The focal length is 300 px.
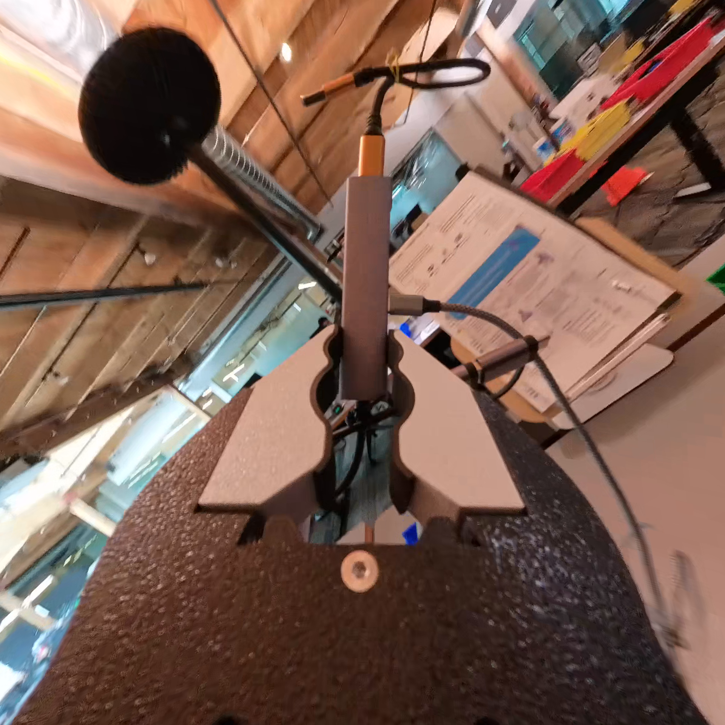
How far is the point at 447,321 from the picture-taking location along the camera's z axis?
0.611 meters

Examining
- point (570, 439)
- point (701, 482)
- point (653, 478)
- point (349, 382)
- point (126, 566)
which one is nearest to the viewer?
point (126, 566)

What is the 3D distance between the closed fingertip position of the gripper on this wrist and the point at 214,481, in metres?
0.100

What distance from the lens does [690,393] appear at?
480mm

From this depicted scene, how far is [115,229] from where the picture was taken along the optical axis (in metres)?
3.003

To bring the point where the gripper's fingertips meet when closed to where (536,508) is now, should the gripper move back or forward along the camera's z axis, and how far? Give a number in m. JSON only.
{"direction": "back", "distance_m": 0.089}

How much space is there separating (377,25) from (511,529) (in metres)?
5.163

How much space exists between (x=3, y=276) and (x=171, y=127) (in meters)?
3.101

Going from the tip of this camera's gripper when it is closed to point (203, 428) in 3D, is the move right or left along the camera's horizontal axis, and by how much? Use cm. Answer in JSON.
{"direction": "left", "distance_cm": 4.3}

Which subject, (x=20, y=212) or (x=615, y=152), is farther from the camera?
(x=20, y=212)

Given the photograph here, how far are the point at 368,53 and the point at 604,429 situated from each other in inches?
239.72

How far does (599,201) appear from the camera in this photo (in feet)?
10.271

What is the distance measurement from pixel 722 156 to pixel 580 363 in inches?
117.76

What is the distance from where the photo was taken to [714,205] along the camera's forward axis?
1.820m

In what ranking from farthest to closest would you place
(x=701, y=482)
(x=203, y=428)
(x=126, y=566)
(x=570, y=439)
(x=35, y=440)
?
(x=35, y=440) → (x=570, y=439) → (x=701, y=482) → (x=203, y=428) → (x=126, y=566)

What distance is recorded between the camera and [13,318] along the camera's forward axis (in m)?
3.017

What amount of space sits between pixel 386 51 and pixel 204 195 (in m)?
3.775

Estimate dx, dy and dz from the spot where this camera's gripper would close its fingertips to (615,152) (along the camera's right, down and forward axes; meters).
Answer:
(1.353, -1.107, 1.473)

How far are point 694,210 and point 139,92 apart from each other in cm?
290.0

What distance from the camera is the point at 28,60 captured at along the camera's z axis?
4.513ft

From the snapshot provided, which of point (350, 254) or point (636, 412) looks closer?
point (350, 254)

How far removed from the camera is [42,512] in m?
4.776

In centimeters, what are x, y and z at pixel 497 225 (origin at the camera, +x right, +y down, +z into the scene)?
(26.7, -27.2, 60.3)

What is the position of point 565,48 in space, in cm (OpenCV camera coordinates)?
(322.3, -497.0, 482.1)

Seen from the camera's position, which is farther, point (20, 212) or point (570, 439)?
point (20, 212)

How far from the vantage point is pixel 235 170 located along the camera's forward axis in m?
2.657

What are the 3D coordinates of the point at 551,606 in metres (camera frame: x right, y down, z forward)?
(0.029, 0.037, 0.046)
